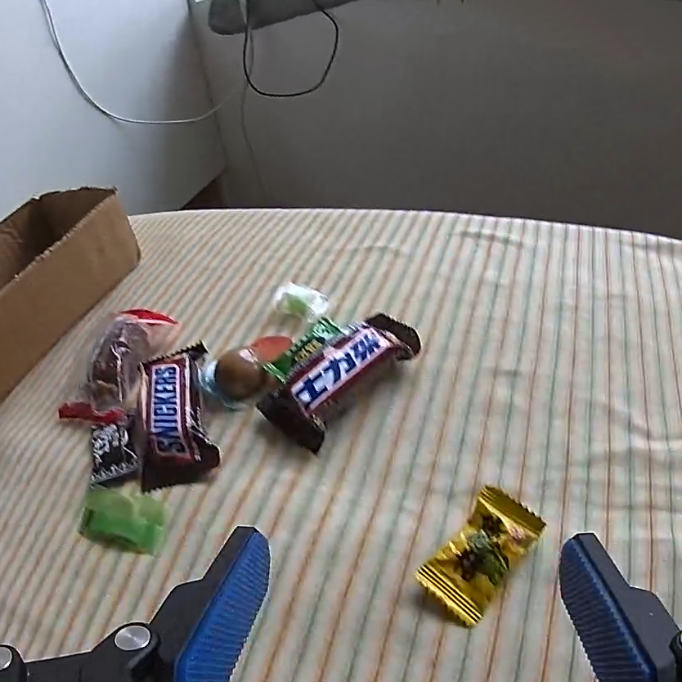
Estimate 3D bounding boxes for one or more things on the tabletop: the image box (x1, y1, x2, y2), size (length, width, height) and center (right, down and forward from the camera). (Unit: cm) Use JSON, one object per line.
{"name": "brown chocolate bar", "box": [141, 343, 220, 491], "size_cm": [6.7, 4.0, 1.8], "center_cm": [-8.1, 3.5, 23.6]}
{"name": "brown chocolate bar", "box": [258, 314, 421, 453], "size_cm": [7.9, 3.4, 1.7], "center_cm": [0.2, 1.6, 23.6]}

